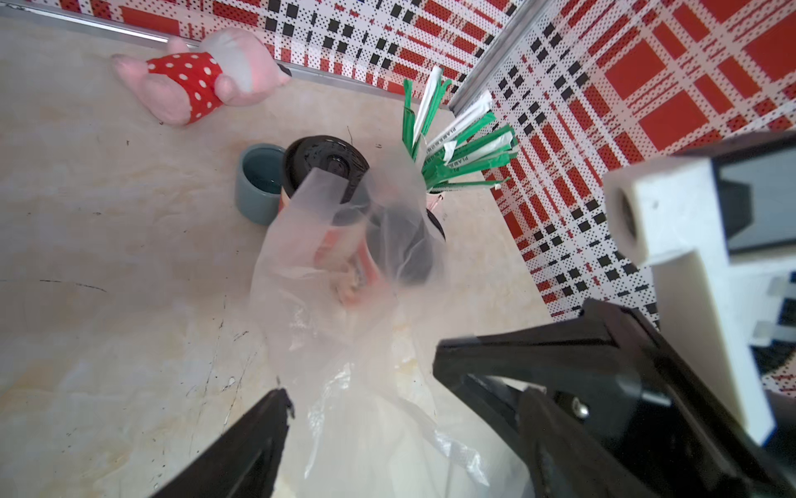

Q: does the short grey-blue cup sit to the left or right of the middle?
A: Left
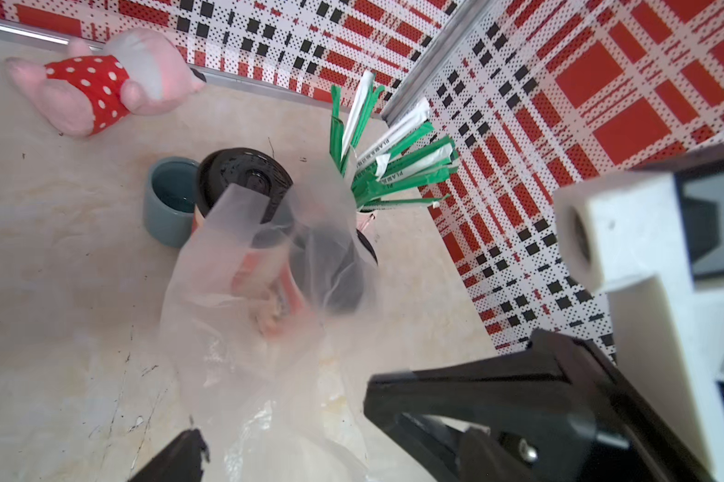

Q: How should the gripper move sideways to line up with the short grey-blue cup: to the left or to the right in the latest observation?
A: Left
